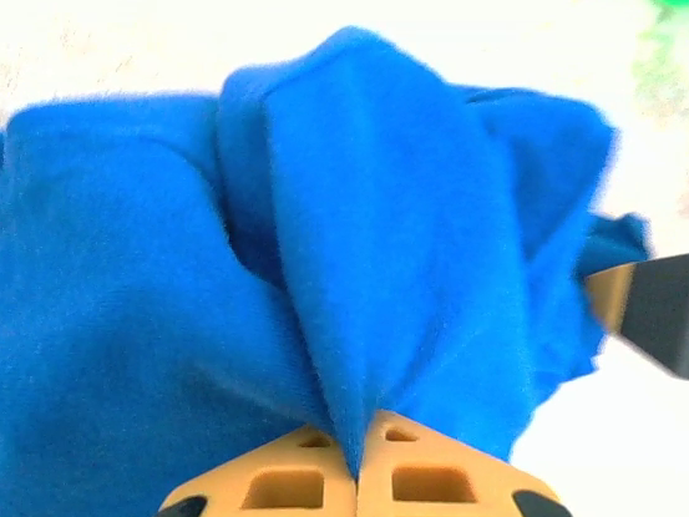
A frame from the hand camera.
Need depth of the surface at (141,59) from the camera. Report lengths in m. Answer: ~0.201 metres
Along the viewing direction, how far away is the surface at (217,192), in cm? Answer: ~9.9 centimetres
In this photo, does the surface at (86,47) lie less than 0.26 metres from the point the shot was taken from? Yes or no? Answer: Yes
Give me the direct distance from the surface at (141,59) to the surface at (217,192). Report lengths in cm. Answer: ~13.6 centimetres
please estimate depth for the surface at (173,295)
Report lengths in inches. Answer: ~3.3 inches
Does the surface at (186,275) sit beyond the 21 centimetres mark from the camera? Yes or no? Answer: No
